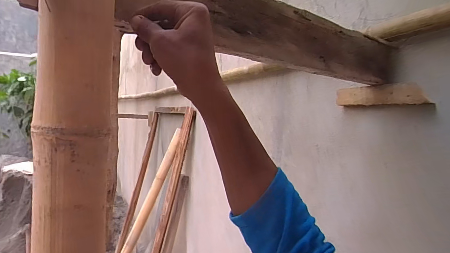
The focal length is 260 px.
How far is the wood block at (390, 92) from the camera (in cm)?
71.0
